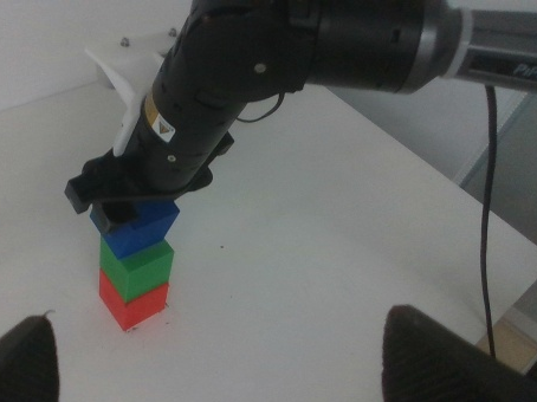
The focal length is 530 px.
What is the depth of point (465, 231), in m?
0.685
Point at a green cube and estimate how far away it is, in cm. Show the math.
Pixel: (137, 273)
Edges: (104, 270), (170, 271)
Apparent size = √((170 - 104)² + (271 - 270)²) = 66 px
True size ≈ 6.2 cm
Distance = focal length · true size / apparent size = 530 · 6.2 / 66 = 49.8 cm
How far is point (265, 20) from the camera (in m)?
0.246
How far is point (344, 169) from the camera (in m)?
0.729
